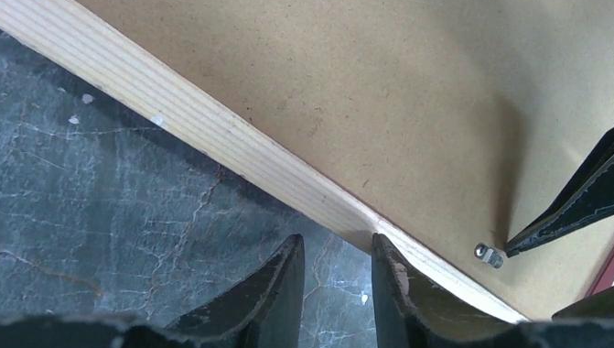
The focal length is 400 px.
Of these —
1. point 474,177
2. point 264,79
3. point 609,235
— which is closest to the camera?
point 264,79

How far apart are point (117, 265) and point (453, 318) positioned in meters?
0.111

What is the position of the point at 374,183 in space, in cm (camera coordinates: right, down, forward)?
(2.7, 0.4, 15.5)

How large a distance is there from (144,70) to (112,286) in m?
0.072

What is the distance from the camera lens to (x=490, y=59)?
170 mm

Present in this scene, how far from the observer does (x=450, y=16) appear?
0.158 meters

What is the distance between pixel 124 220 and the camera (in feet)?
0.437

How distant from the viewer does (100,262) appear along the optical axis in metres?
0.133

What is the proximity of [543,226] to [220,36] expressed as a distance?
15.0cm

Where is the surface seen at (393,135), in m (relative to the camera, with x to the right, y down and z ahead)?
(0.034, -0.015, 0.155)

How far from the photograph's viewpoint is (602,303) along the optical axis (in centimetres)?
15.9

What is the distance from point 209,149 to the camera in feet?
0.402

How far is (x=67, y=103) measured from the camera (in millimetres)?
122

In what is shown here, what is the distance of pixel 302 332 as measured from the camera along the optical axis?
6.61 inches

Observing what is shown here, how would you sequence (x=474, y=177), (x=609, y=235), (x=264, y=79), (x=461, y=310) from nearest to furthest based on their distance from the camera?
(x=461, y=310) < (x=264, y=79) < (x=474, y=177) < (x=609, y=235)

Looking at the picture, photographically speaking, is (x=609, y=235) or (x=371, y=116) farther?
(x=609, y=235)

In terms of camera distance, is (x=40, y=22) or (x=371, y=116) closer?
(x=40, y=22)

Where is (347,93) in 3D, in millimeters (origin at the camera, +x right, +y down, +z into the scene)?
(15, -29, 145)

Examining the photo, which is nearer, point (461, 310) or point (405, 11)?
point (461, 310)

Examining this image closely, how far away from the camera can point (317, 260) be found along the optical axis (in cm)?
16.5

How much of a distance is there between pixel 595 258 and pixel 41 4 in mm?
293

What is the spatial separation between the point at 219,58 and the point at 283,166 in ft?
0.127

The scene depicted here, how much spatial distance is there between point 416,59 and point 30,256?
5.81 inches
